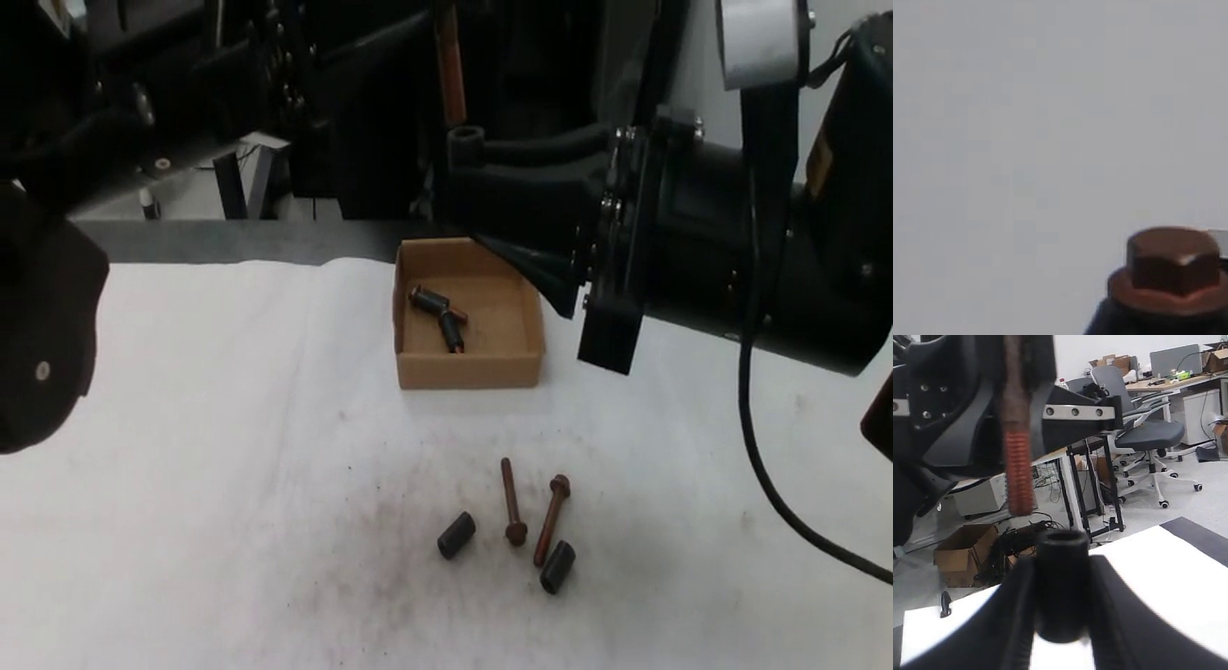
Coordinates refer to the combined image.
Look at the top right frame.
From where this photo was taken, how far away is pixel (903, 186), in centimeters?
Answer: Around 69.3cm.
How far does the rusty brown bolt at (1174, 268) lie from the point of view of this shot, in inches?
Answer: Close to 3.9in.
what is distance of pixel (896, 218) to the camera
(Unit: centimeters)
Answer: The depth is 70.3cm.
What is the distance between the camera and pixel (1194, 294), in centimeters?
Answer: Approximately 10.2cm.
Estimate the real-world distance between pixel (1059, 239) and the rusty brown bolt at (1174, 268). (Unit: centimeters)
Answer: Estimated: 56.4cm.
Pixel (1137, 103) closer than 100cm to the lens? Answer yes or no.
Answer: Yes
